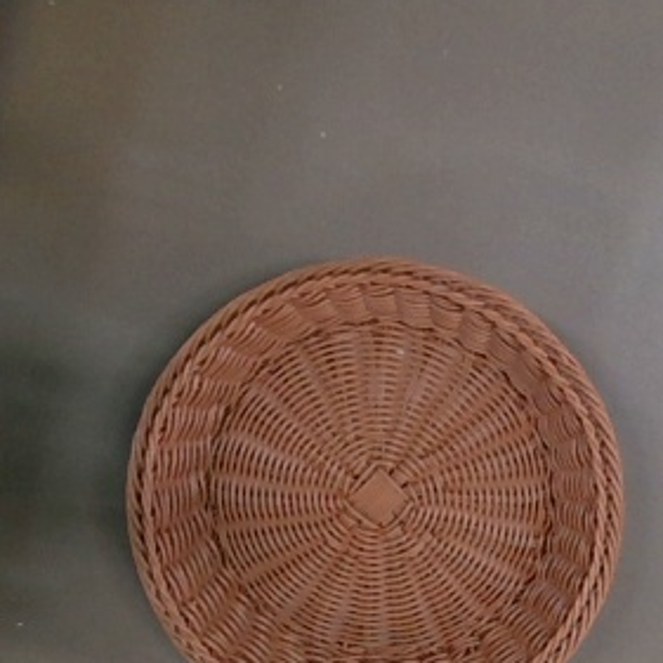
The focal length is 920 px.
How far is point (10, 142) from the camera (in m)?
0.565
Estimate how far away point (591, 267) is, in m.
0.571
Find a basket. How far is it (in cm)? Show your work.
Pixel: (378, 475)
Edge pixels: (128, 501), (621, 501)
Size in the image = 621 − 128 = 493 px
Physical size ≈ 29.3 cm
Distance = focal length × physical size / size in the image = 920 × 29.3 / 493 = 54.7 cm
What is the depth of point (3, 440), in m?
0.592
